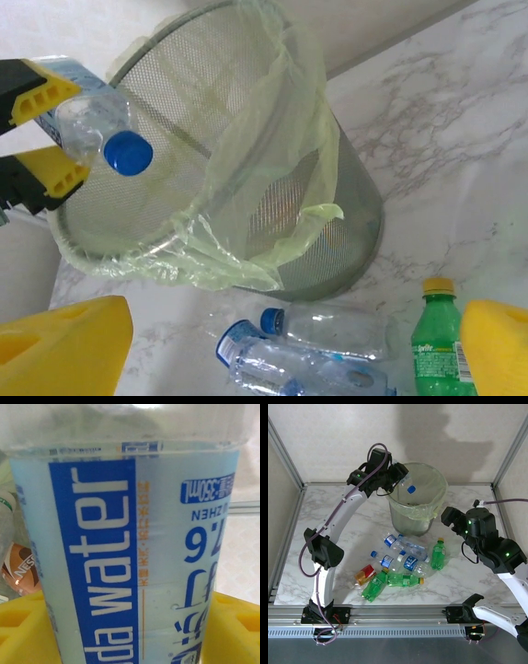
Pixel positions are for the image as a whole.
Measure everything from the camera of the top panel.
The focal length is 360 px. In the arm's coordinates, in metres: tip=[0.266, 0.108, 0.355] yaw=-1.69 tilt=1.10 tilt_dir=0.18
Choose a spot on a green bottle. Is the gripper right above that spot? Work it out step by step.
Green bottle: pixel (441, 332)
Where the gripper would land: (479, 392)
Error right in the picture ≈ -0.014 m
Error up in the picture ≈ 0.045 m
Picture right, in the arm's axes = (cos(yaw), sin(yaw)) = (cos(-1.69), sin(-1.69)) = (-0.119, -0.993)
Picture up, in the arm's axes = (-sin(yaw), cos(yaw)) = (0.993, -0.119)
Move = error right × picture right + error up × picture up = -0.014 × (-0.119, -0.993) + 0.045 × (0.993, -0.119) = (0.046, 0.009) m
New position = tip + move = (0.266, 0.108) + (0.046, 0.009) = (0.312, 0.117) m
Length of the move = √(0.046² + 0.009²) = 0.047 m
Lined up (within 0.02 m)? 0.047 ≥ 0.02, so no
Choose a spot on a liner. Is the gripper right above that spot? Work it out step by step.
Liner: pixel (294, 74)
Where the gripper would land: (479, 392)
Error right in the picture ≈ -0.033 m
Error up in the picture ≈ 0.167 m
Picture right, in the arm's axes = (cos(yaw), sin(yaw)) = (cos(-1.69), sin(-1.69)) = (-0.119, -0.993)
Picture up, in the arm's axes = (-sin(yaw), cos(yaw)) = (0.993, -0.119)
Move = error right × picture right + error up × picture up = -0.033 × (-0.119, -0.993) + 0.167 × (0.993, -0.119) = (0.170, 0.013) m
New position = tip + move = (0.266, 0.108) + (0.170, 0.013) = (0.436, 0.121) m
Length of the move = √(0.170² + 0.013²) = 0.170 m
Lined up (within 0.02 m)? 0.170 ≥ 0.02, so no
